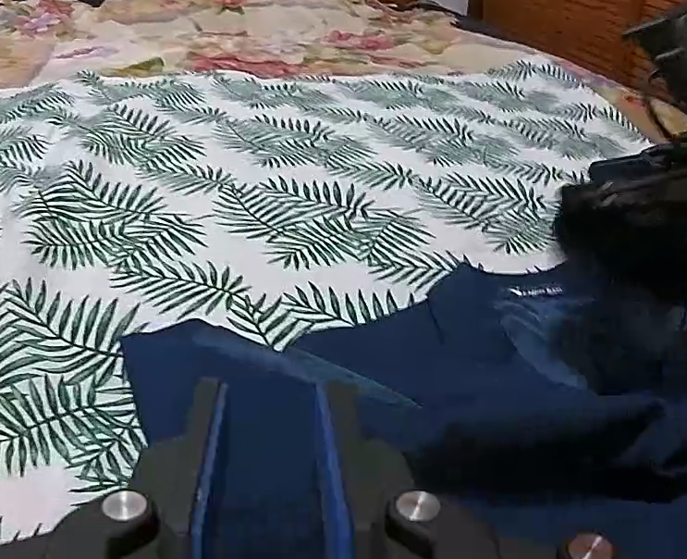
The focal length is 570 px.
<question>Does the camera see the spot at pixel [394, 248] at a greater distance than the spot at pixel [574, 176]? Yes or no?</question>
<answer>No</answer>
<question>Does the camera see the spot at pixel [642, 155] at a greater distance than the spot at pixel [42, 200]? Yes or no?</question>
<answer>No</answer>
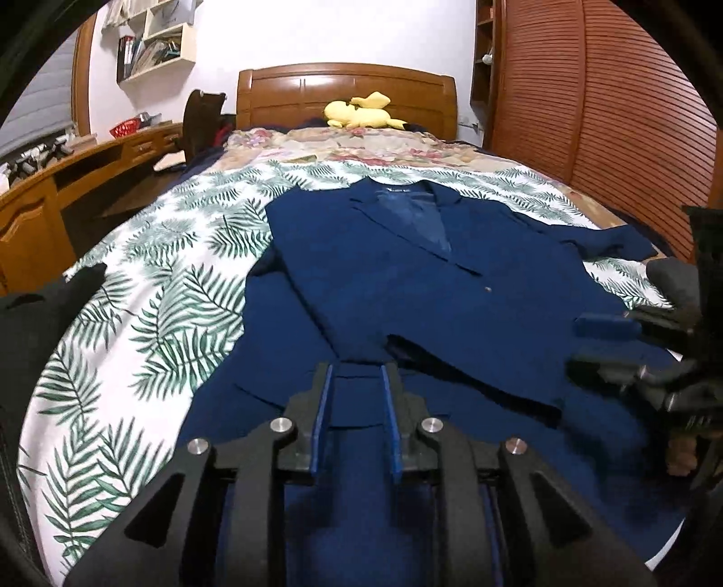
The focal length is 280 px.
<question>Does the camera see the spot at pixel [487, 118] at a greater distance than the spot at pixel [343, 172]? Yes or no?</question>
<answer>Yes</answer>
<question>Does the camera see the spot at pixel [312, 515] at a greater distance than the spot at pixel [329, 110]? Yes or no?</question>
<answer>No</answer>
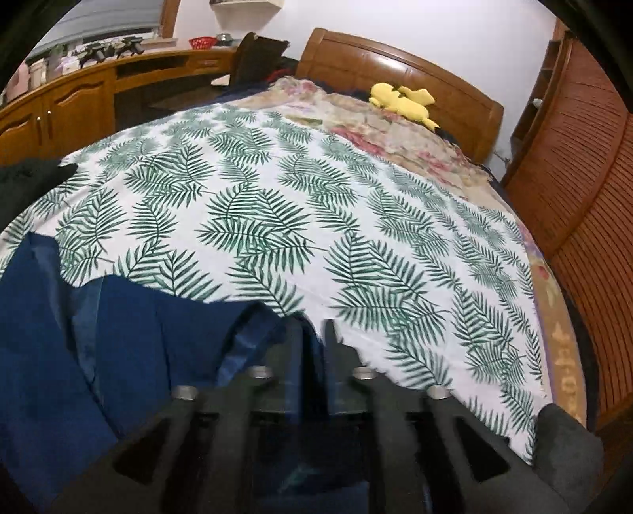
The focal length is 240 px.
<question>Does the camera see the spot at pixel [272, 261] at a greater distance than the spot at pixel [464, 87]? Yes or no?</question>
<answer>No</answer>
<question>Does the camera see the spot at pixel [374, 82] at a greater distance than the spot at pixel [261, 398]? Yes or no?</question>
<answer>Yes</answer>
